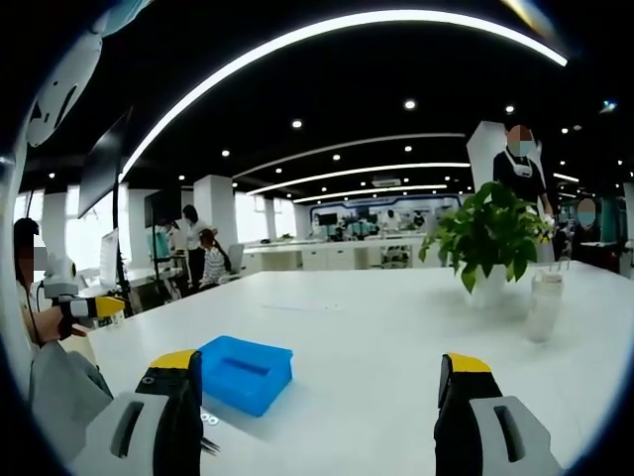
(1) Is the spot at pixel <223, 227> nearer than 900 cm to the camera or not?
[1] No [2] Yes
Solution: 2
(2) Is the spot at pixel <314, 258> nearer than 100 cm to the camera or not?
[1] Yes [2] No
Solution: 2
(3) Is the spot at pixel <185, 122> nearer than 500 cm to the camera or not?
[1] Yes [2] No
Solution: 1
